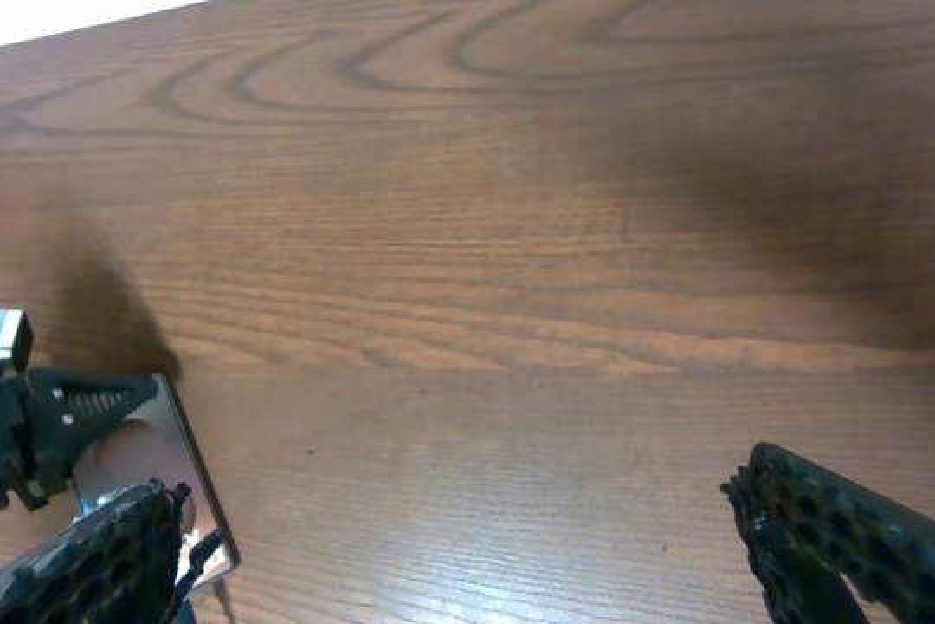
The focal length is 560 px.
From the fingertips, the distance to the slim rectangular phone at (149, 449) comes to 15.8 in.
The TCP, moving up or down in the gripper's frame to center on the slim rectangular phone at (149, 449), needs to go 7.9 in down.
